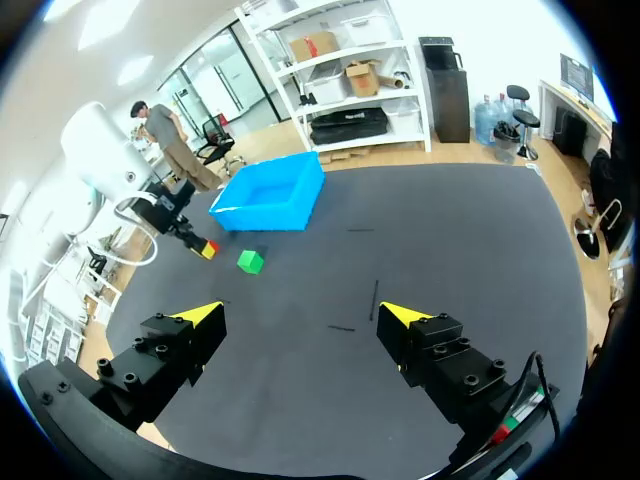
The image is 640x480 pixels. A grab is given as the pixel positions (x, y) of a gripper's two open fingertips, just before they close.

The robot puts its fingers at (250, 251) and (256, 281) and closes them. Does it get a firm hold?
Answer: Yes

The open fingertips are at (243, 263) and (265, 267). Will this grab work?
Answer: Yes

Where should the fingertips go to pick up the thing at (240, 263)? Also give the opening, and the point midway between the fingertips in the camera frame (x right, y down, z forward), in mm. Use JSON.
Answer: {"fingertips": [[244, 281], [261, 249]], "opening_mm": 70, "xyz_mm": [-103, 59, 377]}

